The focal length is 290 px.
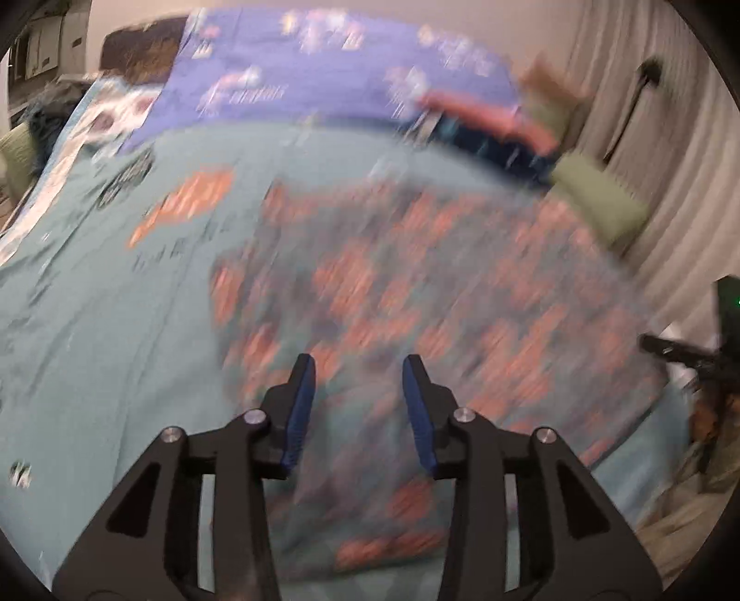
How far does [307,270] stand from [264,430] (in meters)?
0.13

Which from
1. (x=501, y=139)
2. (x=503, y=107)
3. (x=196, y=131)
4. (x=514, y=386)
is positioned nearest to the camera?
(x=514, y=386)

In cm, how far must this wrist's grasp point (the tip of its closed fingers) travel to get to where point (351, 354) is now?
2.3

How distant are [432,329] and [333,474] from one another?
10.6 centimetres

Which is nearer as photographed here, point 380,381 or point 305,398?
point 305,398

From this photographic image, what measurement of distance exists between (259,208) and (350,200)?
88 millimetres

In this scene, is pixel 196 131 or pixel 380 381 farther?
pixel 196 131

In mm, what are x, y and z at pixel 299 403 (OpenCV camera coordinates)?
(-20, 38, 90)

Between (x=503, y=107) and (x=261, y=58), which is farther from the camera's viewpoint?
(x=503, y=107)

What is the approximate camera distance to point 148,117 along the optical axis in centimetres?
59.9

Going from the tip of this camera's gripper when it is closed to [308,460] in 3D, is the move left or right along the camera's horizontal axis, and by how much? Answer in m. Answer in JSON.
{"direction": "left", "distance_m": 0.022}

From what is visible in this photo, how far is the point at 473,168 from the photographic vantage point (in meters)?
0.46

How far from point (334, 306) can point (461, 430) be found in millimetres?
119

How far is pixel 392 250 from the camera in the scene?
0.735 ft

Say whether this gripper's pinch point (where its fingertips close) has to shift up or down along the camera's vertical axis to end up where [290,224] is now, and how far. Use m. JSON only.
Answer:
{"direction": "up", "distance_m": 0.091}

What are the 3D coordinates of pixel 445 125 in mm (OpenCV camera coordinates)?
(182, -348, 499)

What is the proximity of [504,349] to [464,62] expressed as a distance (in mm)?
1363

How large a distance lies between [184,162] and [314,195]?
0.959 feet

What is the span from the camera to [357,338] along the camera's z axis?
161 millimetres

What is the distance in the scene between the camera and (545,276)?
247 millimetres

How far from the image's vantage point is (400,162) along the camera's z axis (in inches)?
14.70

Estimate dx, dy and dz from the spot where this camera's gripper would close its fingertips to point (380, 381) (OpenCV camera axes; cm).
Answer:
(1.2, 1.2, 1.4)

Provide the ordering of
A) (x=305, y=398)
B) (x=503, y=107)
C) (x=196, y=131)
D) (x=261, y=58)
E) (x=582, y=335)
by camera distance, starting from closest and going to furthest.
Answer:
1. (x=305, y=398)
2. (x=582, y=335)
3. (x=196, y=131)
4. (x=261, y=58)
5. (x=503, y=107)

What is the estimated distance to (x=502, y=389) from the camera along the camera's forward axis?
5.95 inches

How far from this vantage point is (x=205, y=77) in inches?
27.25

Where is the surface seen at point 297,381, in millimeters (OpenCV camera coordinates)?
(-22, 32, 98)

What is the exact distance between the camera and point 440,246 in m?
0.24
